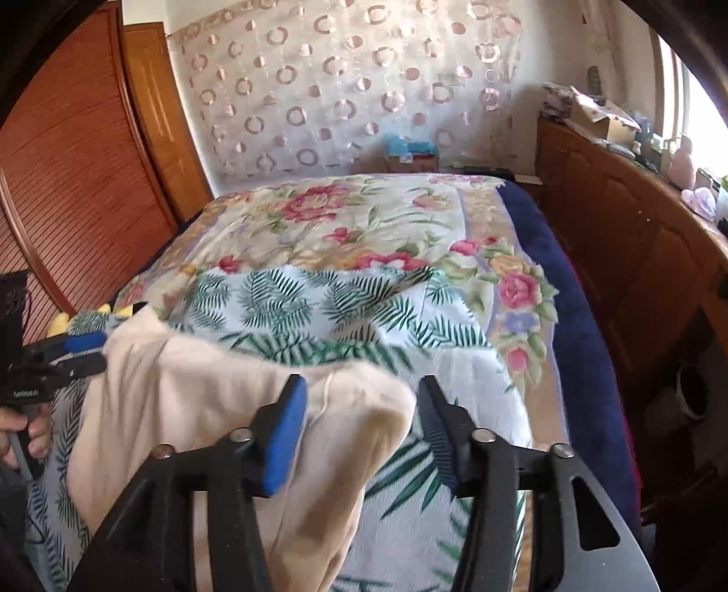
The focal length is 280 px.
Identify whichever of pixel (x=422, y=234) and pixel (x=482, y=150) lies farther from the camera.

Pixel (x=482, y=150).

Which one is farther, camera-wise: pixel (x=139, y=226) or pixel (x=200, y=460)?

Pixel (x=139, y=226).

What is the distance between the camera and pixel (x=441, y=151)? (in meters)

1.537 metres.

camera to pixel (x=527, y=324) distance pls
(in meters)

0.559 metres.

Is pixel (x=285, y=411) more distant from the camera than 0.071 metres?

Yes.

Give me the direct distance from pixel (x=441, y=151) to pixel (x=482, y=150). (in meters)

0.273 metres.

